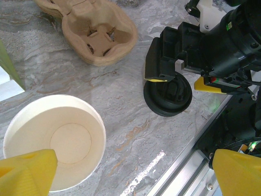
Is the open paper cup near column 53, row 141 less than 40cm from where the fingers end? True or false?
true

